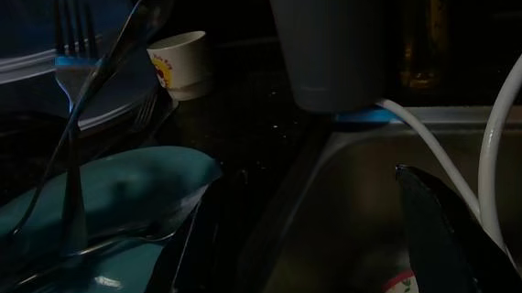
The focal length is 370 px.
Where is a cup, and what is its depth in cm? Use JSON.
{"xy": [179, 57], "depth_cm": 50.2}
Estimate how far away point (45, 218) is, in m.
0.309
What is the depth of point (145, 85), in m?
0.550
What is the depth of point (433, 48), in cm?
40.4
